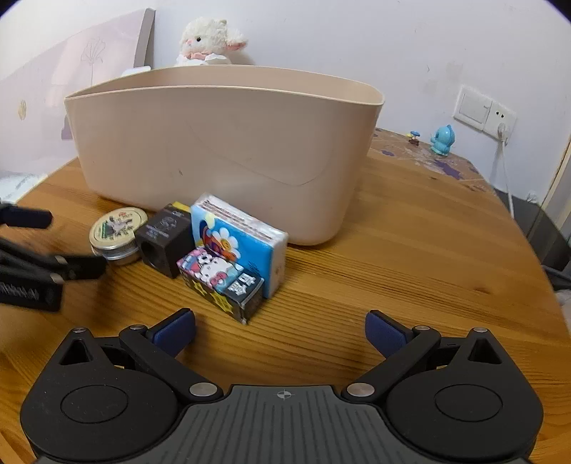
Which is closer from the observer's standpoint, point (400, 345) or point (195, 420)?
point (195, 420)

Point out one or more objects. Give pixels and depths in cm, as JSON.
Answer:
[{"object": "white plush lamb", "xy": [211, 39], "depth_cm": 40.0}, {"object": "wall socket", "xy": [485, 110], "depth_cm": 42.4}]

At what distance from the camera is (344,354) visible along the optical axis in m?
0.148

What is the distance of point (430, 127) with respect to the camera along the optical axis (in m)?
0.507

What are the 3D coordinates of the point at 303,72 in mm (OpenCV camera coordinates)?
(21, -219, 270)

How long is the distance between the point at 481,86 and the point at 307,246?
0.600 m

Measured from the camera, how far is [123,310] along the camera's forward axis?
150mm

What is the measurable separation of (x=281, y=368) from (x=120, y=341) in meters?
0.090

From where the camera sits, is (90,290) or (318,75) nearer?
(90,290)

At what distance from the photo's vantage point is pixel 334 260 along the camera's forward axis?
0.678ft

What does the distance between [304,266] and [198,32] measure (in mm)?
541

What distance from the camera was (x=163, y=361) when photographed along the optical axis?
0.068 meters

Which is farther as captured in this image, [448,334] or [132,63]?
[132,63]

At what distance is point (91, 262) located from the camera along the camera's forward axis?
0.476ft

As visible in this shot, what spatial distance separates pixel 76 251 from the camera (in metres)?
0.180

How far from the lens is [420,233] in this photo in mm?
250

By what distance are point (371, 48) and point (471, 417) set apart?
63.2 cm

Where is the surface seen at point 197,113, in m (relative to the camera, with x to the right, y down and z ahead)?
(-0.052, -0.082, 0.135)
